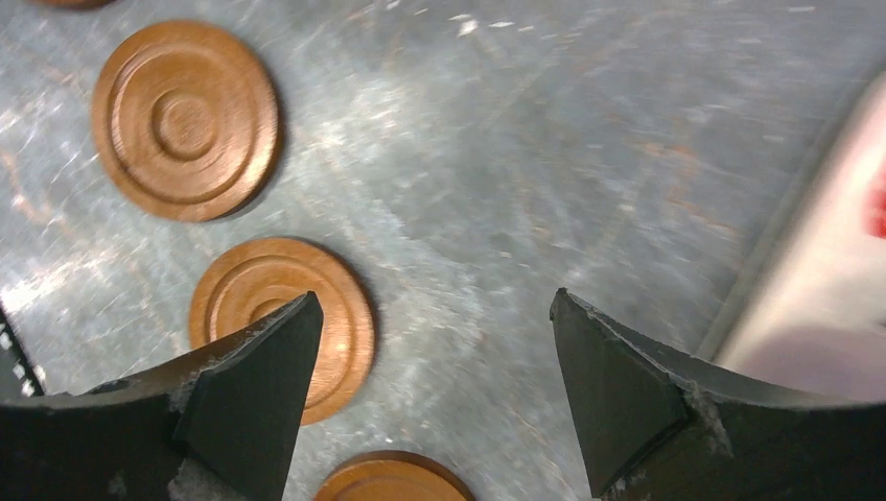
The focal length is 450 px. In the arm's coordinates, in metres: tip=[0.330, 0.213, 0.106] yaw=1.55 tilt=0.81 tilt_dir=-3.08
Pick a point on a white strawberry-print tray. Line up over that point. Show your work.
White strawberry-print tray: at (826, 271)
Going straight down, the gripper lands at: (454, 267)
Gap right in the image ≈ 0.190 m
Gap up in the image ≈ 0.000 m
Image right, in the arm's axes = (cos(yaw), sin(yaw)) = (cos(1.55), sin(1.55)) = (0.021, 1.000)
Image up, in the arm's axes = (-sin(yaw), cos(yaw)) = (-1.000, 0.021)
Move = gap right · image right + gap up · image up = 0.190 · (0.021, 1.000) + 0.000 · (-1.000, 0.021) = (0.004, 0.190) m
New position = tip + move = (0.330, 0.213) + (0.004, 0.190) = (0.334, 0.403) m
Distance to move = √(0.004² + 0.190²) = 0.190 m
Lined up already (within 0.02 m)? 0.190 ≥ 0.02, so no
